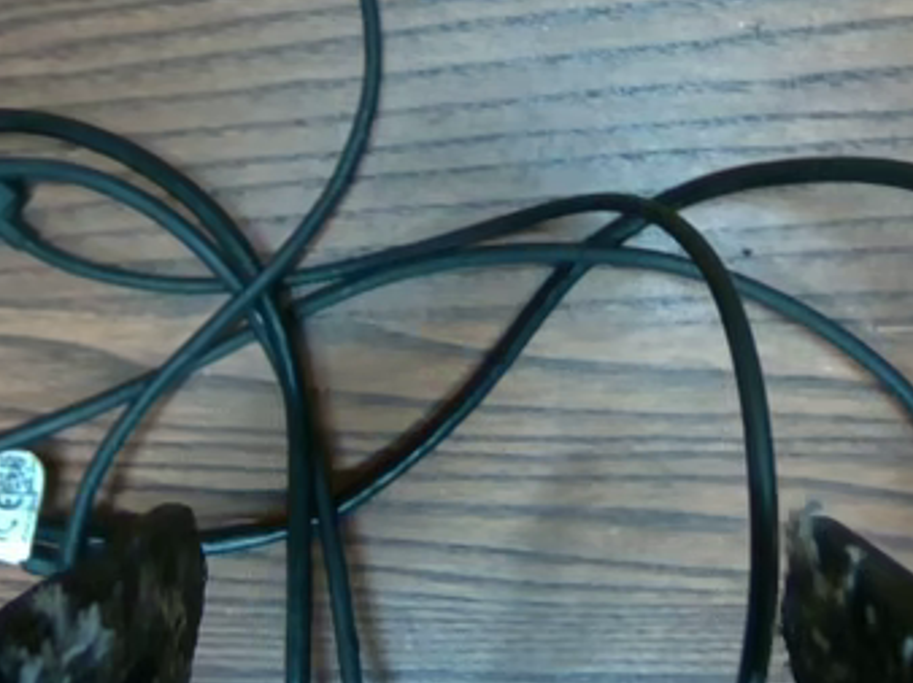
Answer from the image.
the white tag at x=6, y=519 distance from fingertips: 12.2 cm
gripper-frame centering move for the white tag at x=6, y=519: 9.6 cm left and 4.9 cm down
